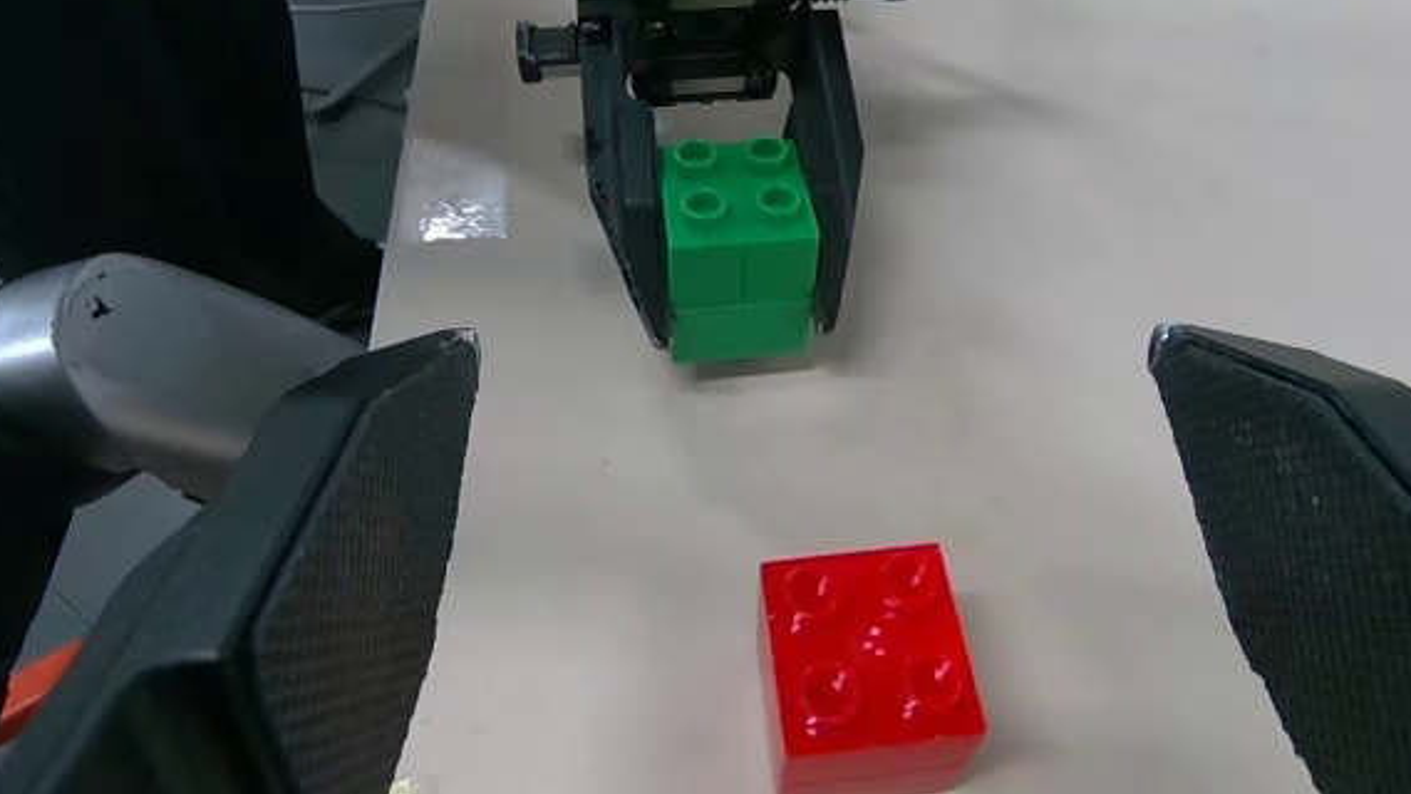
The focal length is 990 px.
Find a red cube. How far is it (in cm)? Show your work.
Location: (871, 691)
Opposite edges: (765, 688), (972, 662)
Span in pixels = sqrt((972 - 765)^2 + (688 - 662)^2) = 209 px
Real span: about 3.2 cm
Distance from the camera = focal length * real span / span in pixels = 990 * 3.2 / 209 = 15.2 cm
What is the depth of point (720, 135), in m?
0.280
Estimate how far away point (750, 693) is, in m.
0.177
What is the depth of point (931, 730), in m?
0.146
